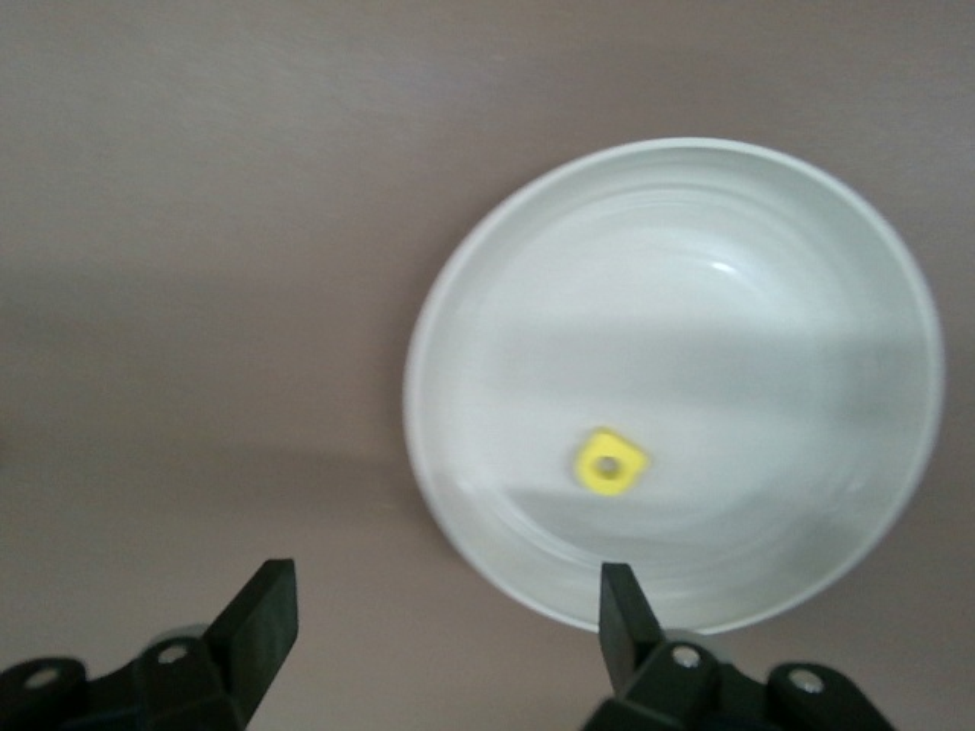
[request] How far forward is the plate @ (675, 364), measured from the fingertips along where the gripper points?
[reply] About 8.1 cm
[request] Work out how much the end effector should move sideways and vertically to point at the plate.
[reply] 8.6 cm right and 5.2 cm up
